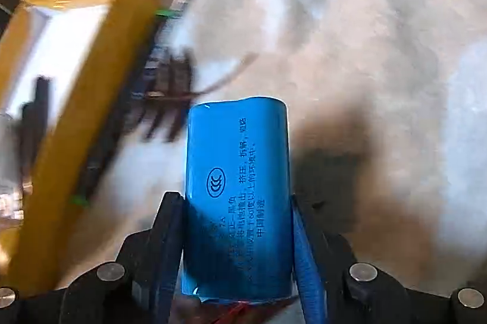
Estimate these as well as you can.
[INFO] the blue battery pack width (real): 33 millimetres.
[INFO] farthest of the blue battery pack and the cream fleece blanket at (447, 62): The cream fleece blanket.
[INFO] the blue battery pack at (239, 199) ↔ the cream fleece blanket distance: 108 millimetres.
